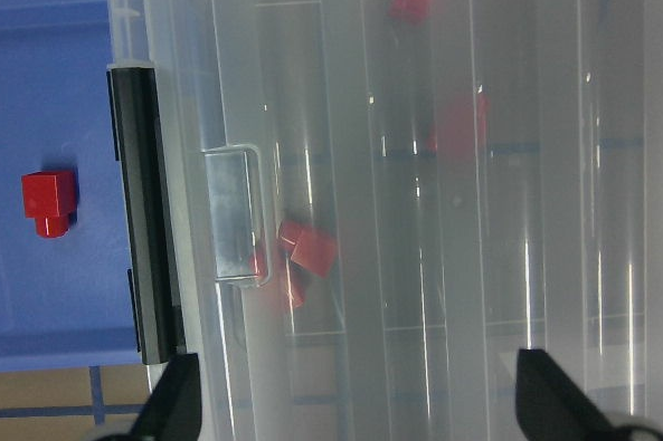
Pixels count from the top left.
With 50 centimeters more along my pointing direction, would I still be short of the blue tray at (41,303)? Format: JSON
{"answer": false}
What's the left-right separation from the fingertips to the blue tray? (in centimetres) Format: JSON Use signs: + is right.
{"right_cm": -27.1}
